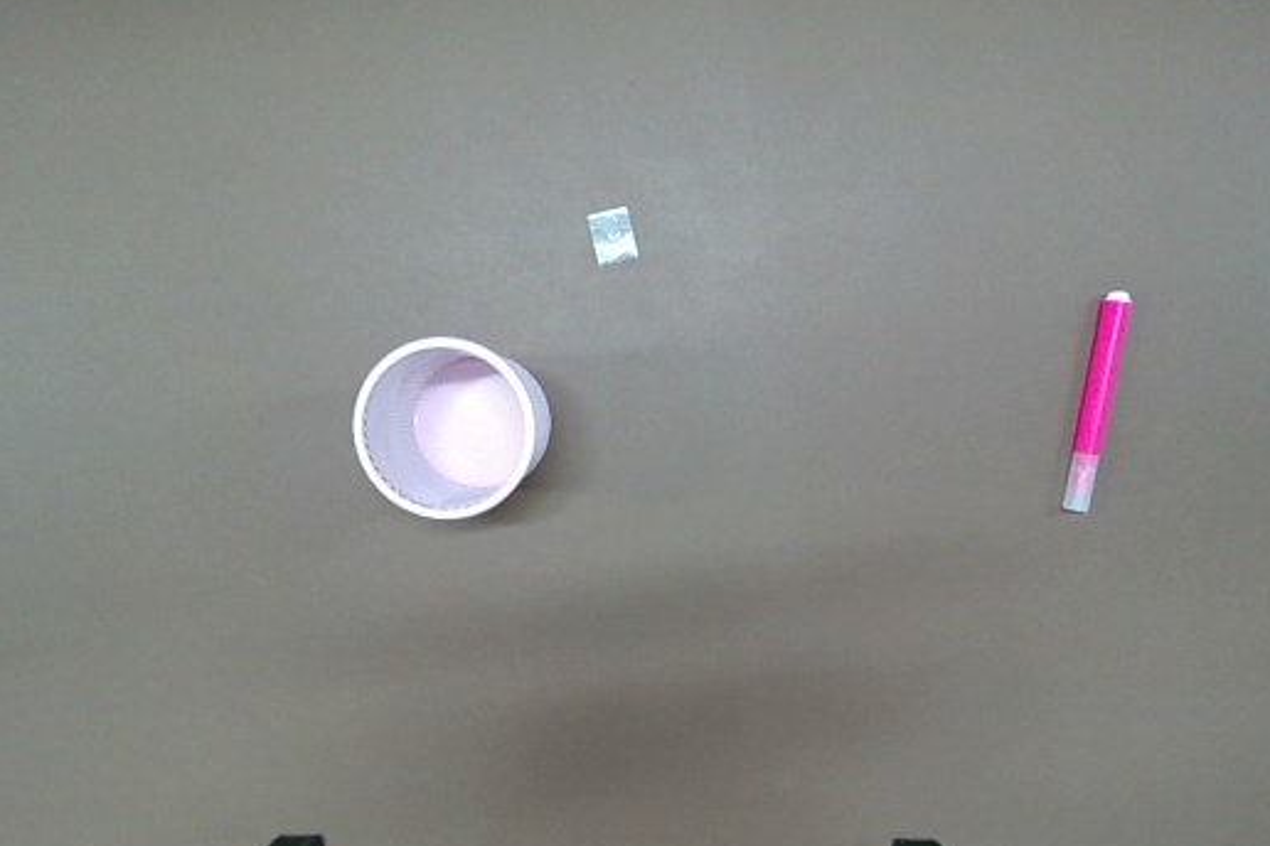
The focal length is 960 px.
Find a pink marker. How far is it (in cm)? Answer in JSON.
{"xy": [1116, 306], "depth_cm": 55.9}
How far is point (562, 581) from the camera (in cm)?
57.9
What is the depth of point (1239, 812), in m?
0.606
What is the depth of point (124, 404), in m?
0.560
